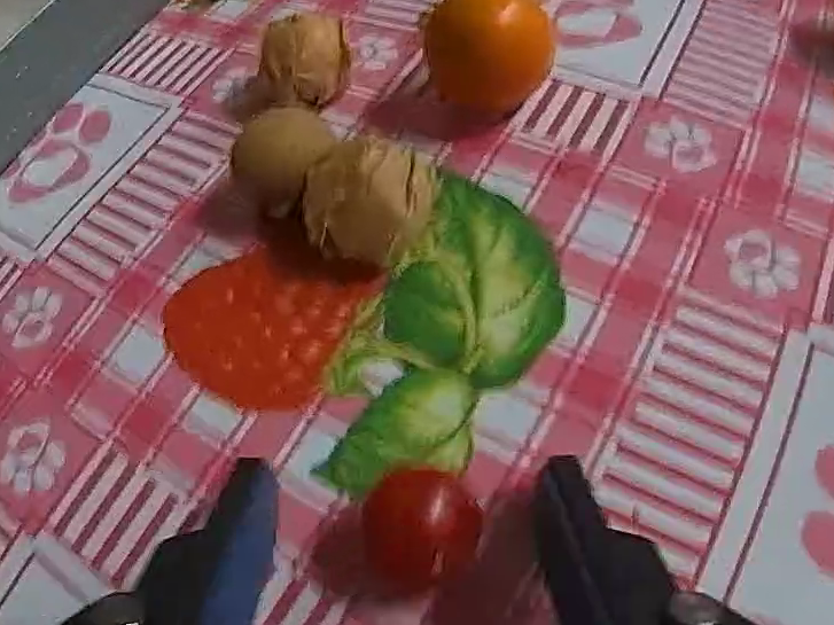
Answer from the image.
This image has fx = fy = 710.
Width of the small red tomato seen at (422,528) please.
Around 2.1 cm.
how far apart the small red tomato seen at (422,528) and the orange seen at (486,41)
Around 11.5 cm.
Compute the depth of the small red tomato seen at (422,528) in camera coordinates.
Around 11.3 cm.
